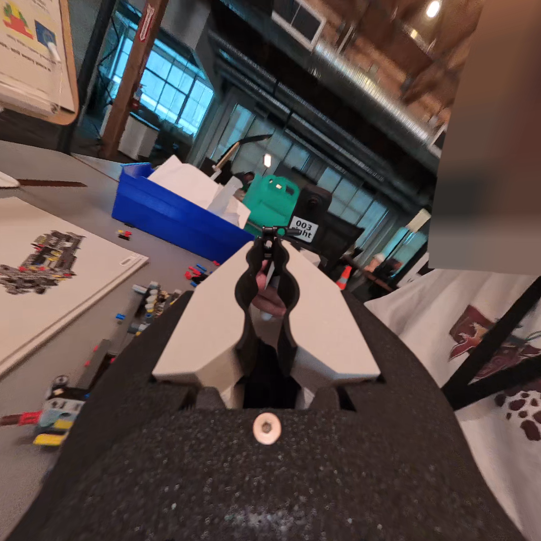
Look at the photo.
Give the 3D distance separating the surface at x=233, y=370 and the blue bin at x=175, y=210. Report lengths in m. Leave out the unit.
0.45
depth from camera for the blue bin at x=175, y=210
Report lengths in m. Leave out the unit.
0.46
Which of these two is further from the camera: the surface at x=415, y=168, the surface at x=34, y=285?
surface at x=415, y=168
Does the surface at x=370, y=150 fall at a range of less than 2 m from the camera? Answer yes or no.
No
Is the surface at x=102, y=128 at a shallower depth than the surface at x=233, y=370? Answer yes or no.
No
which is nearer, the surface at x=118, y=17 or the surface at x=356, y=332
surface at x=356, y=332
